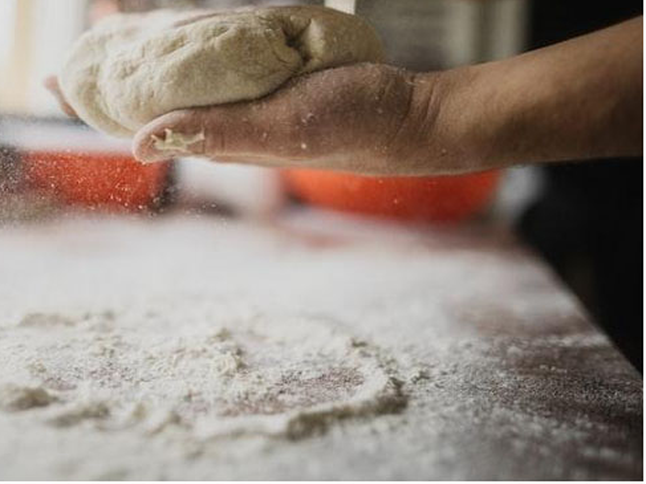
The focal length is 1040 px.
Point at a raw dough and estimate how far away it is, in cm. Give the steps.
Location: (203, 60)
Opposite edges: (60, 84), (373, 31)
Span in the image = √((373 - 60)² + (84 - 31)²) = 317 px
True span ≈ 17.8 cm
Depth = focal length × true span / span in the image = 1040 × 17.8 / 317 = 58.4 cm
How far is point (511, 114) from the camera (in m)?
0.542
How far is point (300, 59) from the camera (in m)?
0.584
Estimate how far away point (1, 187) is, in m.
0.595
